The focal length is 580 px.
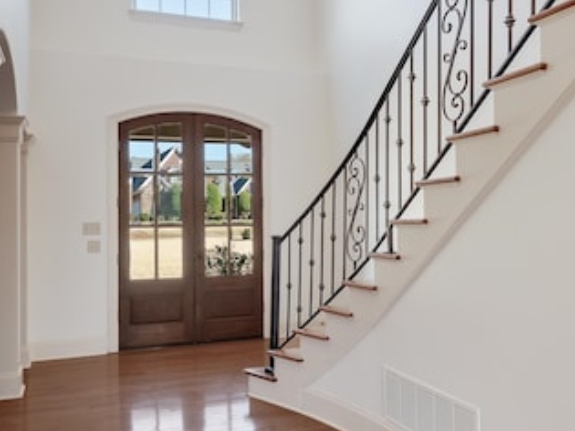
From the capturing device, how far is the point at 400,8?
528 centimetres

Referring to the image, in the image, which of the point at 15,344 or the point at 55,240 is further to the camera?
the point at 55,240

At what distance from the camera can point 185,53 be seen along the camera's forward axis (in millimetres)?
6299

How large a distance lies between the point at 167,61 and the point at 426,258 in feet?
13.7

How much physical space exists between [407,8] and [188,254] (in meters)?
3.40

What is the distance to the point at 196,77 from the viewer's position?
6.24 meters

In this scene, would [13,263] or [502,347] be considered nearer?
[502,347]

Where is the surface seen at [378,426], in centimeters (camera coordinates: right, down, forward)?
(55, 127, 359)

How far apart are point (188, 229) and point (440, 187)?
13.0ft

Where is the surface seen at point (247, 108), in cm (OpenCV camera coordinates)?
(-45, -121, 645)

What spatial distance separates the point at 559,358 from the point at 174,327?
4701 millimetres

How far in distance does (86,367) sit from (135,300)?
3.02 ft

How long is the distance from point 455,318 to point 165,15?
4829 millimetres

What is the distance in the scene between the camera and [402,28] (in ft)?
17.3

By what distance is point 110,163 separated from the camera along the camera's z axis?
5.95 metres

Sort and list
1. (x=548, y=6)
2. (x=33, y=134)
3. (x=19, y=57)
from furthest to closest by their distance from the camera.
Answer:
(x=33, y=134) → (x=19, y=57) → (x=548, y=6)

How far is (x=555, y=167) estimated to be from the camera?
88.7 inches

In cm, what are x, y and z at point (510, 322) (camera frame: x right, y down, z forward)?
(96, 45, 252)

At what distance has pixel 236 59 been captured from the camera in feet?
21.3

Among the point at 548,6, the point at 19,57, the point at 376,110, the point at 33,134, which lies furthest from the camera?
the point at 33,134

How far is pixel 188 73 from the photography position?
622cm

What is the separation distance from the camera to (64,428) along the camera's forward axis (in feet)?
13.3

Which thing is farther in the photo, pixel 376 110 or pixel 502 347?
pixel 376 110
